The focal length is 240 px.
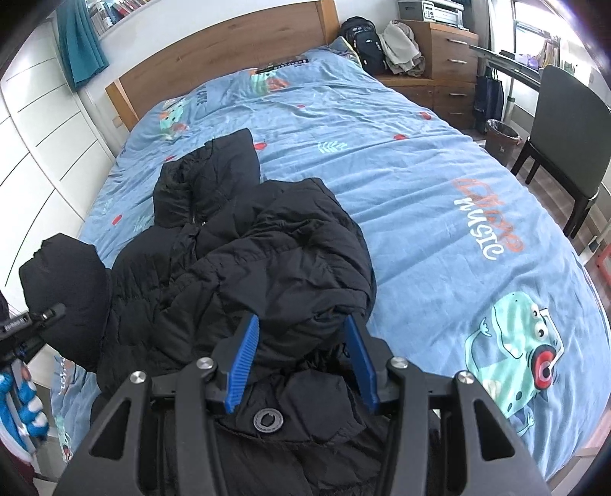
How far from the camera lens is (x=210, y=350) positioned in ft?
0.74

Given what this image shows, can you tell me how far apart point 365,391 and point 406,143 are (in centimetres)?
56.9

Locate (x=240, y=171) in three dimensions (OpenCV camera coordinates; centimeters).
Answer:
(-11.9, -16.4, 42.3)

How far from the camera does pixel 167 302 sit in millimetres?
265

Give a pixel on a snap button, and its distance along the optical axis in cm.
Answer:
(268, 419), 18.1 cm

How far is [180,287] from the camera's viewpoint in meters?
0.27

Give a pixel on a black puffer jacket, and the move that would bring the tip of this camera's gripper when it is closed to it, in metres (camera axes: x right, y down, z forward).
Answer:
[244, 275], offset (-0.065, -0.016, 0.128)

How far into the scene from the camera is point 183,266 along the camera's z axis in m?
0.35

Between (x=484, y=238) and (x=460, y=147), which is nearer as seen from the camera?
(x=484, y=238)

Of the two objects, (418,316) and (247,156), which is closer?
(418,316)

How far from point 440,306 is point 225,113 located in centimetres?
105.1

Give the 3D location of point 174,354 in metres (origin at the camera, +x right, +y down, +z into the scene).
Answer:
(-0.152, 0.116, 0.233)

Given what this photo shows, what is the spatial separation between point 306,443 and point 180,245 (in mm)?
346

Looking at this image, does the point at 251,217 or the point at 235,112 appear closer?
the point at 251,217

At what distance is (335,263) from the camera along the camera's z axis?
0.26 m

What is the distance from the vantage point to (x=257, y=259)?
27.7cm

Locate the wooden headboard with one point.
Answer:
[229,50]

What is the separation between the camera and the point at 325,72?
0.86 metres

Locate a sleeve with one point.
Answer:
[65, 290]

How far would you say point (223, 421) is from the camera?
0.19 metres

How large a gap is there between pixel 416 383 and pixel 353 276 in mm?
185
